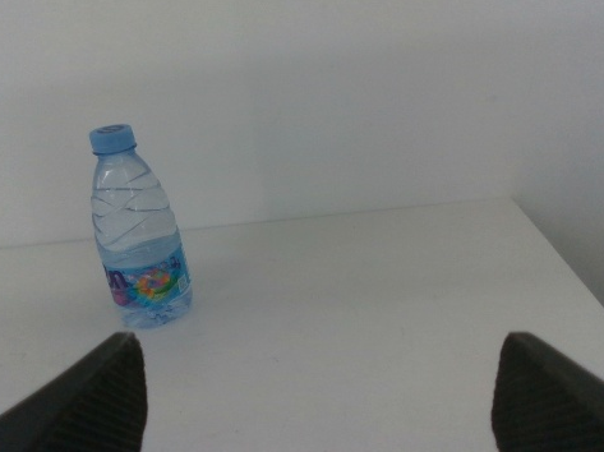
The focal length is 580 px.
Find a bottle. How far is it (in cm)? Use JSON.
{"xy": [138, 236], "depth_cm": 44.7}
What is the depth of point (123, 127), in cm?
43.9
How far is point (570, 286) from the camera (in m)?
0.473
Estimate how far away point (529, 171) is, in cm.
62.5
